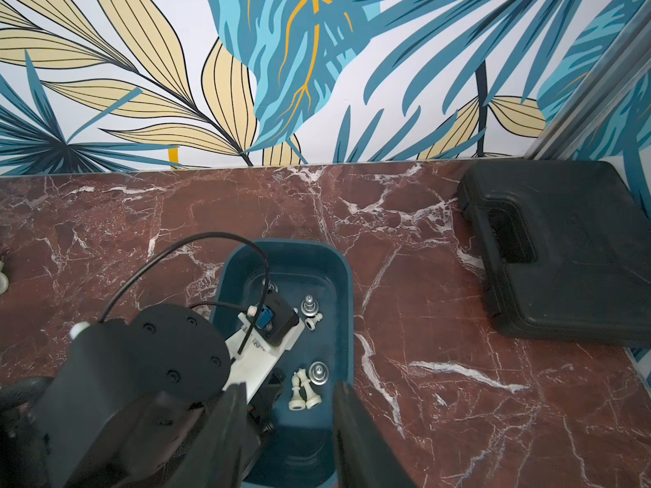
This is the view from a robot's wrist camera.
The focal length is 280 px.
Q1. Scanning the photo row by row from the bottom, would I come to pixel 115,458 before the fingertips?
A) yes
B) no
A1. A) yes

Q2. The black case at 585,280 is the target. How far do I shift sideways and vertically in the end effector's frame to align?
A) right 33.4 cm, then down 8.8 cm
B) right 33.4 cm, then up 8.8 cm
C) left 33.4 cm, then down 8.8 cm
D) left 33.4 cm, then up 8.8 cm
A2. A) right 33.4 cm, then down 8.8 cm

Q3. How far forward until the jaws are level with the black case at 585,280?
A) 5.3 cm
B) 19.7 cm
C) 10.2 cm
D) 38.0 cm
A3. B) 19.7 cm

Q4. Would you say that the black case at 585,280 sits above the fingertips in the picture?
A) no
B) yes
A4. B) yes

